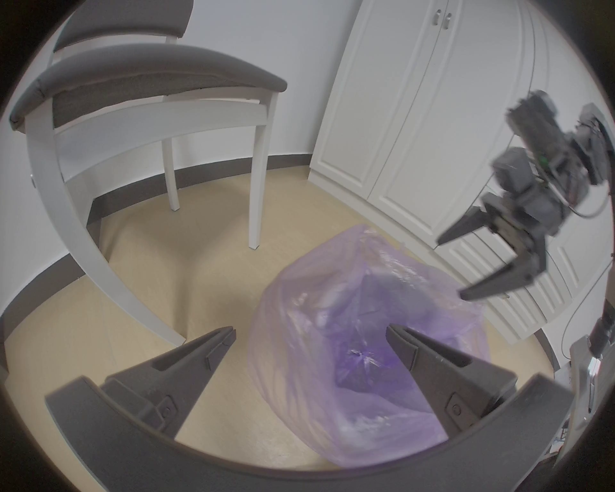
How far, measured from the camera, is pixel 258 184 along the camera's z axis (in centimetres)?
35.8

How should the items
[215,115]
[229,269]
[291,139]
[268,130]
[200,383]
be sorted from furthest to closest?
[291,139], [229,269], [268,130], [215,115], [200,383]

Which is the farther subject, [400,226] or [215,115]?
[400,226]

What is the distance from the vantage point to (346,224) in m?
0.747

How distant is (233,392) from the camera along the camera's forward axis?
0.777ft

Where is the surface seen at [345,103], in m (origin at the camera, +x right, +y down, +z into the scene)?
(0.187, -0.686, 0.621)

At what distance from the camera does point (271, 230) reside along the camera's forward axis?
584 mm

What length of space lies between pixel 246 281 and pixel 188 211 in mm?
389

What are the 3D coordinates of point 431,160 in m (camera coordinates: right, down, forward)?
(0.499, -0.345, 0.513)

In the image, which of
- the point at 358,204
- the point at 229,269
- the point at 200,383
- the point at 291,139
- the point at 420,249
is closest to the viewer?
the point at 200,383

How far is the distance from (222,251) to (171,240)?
180 mm

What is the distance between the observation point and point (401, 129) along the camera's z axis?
53.4 centimetres

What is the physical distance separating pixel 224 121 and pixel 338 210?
27.31 inches

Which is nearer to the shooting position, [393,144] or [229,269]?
[229,269]

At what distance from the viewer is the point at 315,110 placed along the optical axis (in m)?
0.886

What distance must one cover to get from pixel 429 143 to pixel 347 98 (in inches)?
16.80

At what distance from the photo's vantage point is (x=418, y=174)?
0.572 meters

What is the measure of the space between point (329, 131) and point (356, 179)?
294mm

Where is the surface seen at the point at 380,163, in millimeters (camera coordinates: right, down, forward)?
(335, -377, 662)

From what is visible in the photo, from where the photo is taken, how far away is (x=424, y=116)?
450 mm

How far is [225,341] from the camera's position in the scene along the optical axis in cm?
7.8

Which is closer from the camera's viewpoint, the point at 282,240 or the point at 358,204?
the point at 282,240

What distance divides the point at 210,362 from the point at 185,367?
0.056 feet
